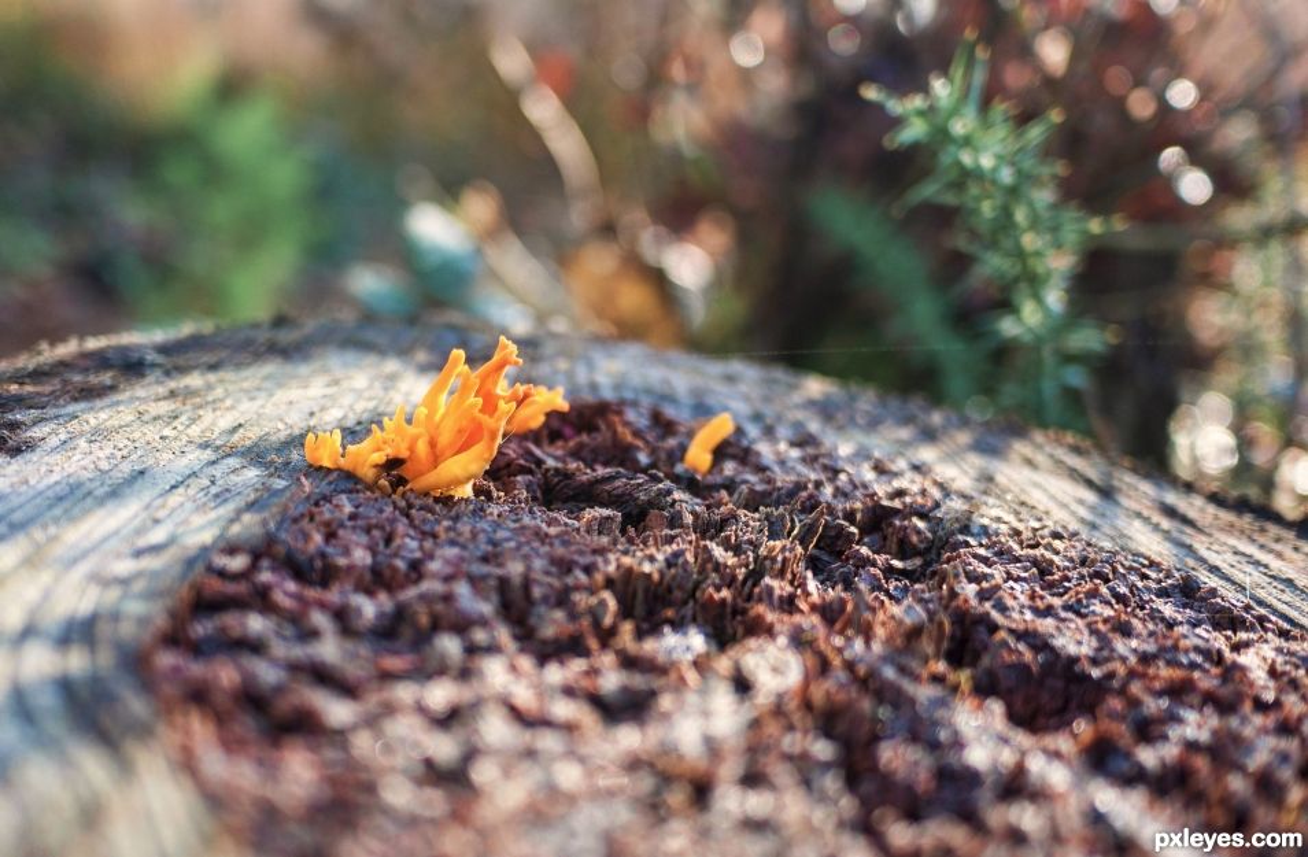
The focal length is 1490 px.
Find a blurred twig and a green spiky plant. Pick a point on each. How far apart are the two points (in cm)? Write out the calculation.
Blurred twig: pixel (550, 128), depth ≈ 73.8 cm
Green spiky plant: pixel (1007, 231), depth ≈ 41.2 cm
Offset in the image plane ≈ 17.6 cm
Depth offset = 73.8 - 41.2 = 32.6 cm
Total distance = sqrt(offset in the image plane^2 + depth offset^2) = sqrt(17.6^2 + 32.6^2) = 37.0 cm
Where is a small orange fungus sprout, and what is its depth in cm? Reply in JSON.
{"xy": [444, 427], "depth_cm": 30.3}
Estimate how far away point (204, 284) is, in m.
0.86
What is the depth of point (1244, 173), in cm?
60.3
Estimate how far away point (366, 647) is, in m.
0.25
